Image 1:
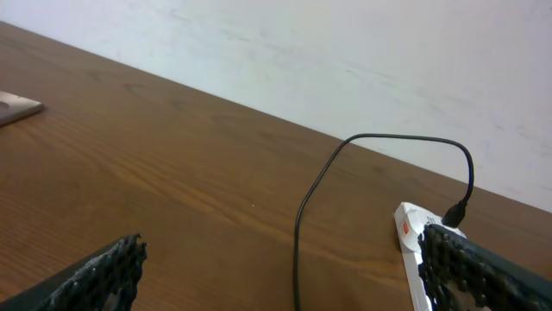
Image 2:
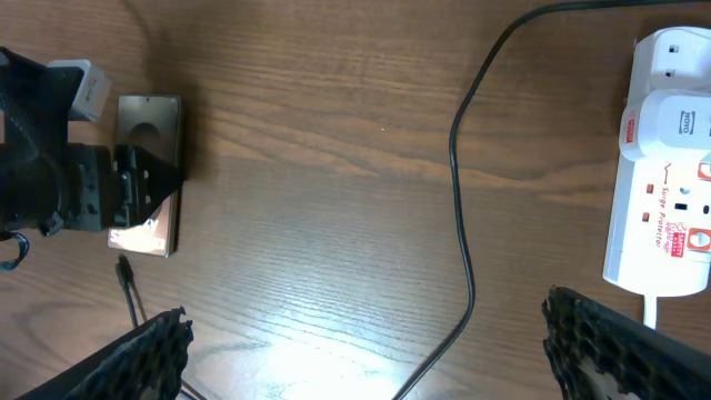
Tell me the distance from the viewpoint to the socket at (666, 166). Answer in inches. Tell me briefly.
I'd estimate 10.7 in.
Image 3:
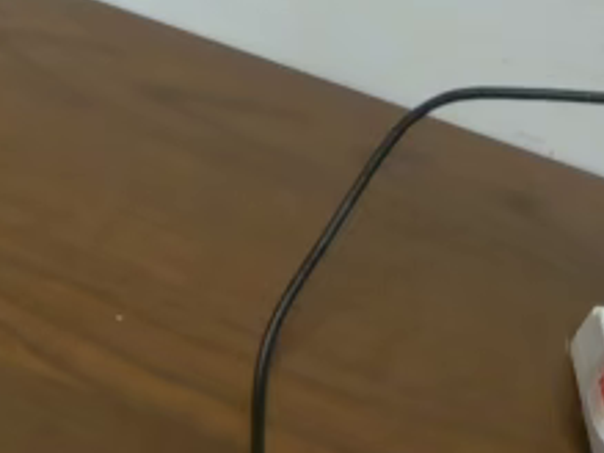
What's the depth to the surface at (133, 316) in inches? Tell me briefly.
14.5 in, roughly.
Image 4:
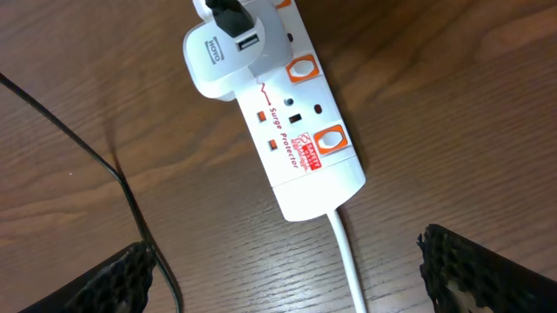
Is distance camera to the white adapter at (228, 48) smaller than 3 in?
No.
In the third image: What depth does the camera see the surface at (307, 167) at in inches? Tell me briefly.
Looks like 20.3 in.
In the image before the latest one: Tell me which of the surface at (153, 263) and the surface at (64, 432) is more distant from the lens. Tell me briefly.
the surface at (153, 263)
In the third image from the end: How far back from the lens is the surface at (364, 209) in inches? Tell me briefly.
13.3 in.
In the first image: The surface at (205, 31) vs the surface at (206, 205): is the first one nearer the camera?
No.
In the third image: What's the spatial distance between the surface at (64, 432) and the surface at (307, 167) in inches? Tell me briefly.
~9.8 in
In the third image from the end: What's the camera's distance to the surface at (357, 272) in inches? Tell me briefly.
It's 13.4 in away.
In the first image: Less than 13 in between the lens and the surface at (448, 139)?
No.
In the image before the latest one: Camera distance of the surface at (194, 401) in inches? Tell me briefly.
13.5 in, roughly.
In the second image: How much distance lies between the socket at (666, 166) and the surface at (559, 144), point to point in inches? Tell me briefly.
~3.0 in
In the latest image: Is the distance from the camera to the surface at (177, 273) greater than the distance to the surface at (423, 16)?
Yes.
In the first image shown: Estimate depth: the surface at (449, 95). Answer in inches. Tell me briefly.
20.9 in, roughly.
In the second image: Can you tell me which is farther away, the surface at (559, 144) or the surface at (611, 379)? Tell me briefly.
That's the surface at (559, 144).
